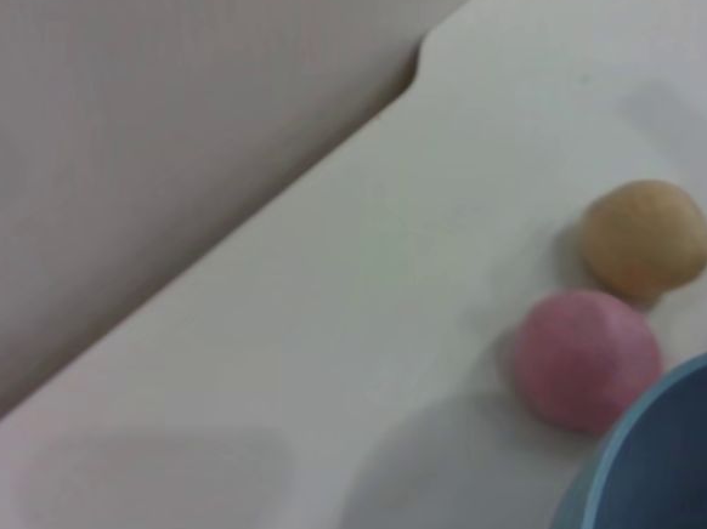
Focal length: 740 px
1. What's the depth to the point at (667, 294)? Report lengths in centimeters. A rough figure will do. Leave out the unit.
39
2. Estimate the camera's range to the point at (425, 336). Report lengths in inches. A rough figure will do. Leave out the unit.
14
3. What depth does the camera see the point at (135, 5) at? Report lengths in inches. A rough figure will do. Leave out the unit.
11
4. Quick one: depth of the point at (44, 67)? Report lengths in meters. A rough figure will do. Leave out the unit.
0.26
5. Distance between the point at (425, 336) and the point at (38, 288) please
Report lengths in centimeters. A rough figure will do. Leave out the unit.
18
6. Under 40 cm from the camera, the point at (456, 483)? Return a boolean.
true
